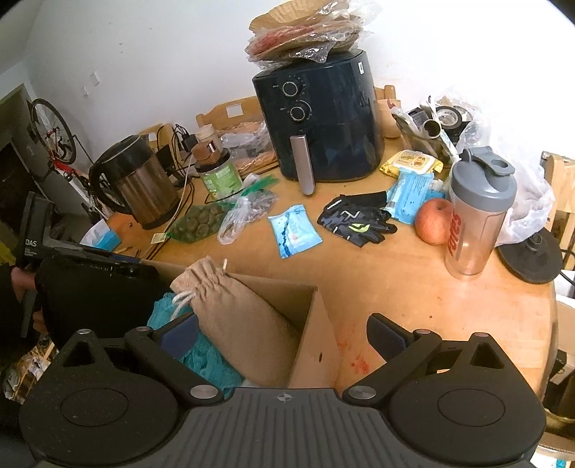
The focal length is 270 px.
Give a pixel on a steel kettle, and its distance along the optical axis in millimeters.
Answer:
(144,191), 638 millimeters

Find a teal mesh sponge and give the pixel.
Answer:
(208, 360)

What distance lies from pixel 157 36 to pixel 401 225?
1163 mm

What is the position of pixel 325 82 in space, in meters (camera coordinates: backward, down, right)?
(-0.415, -0.301, 0.075)

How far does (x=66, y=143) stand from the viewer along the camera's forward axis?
1420mm

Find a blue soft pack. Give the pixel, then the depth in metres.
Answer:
(293, 230), 0.498 metres

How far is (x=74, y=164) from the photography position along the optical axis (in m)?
1.547

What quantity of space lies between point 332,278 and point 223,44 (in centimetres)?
88.7

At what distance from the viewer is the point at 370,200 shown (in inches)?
19.49

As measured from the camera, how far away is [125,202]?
0.653 m

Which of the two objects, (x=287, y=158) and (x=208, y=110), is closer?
(x=287, y=158)

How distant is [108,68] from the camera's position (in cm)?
96.1

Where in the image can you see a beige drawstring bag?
(237, 310)

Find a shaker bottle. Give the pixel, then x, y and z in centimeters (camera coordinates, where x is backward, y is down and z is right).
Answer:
(474,223), at (-26.3, -3.1, 22.7)

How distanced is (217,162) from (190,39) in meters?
0.649

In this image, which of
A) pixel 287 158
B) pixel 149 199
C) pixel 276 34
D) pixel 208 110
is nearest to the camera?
pixel 276 34

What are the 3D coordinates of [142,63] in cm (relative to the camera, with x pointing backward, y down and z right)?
(-89.4, -85.6, -65.2)

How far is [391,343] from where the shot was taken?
114 mm

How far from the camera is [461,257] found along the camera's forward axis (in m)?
0.316

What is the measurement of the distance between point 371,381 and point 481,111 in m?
0.690

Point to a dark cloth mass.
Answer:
(90, 299)

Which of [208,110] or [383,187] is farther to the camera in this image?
[208,110]

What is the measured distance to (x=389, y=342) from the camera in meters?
0.116
